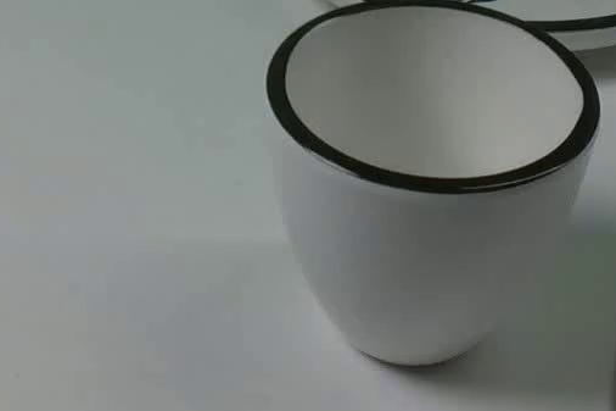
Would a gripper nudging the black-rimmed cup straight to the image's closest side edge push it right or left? Right
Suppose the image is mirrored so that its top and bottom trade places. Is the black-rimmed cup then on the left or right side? Right
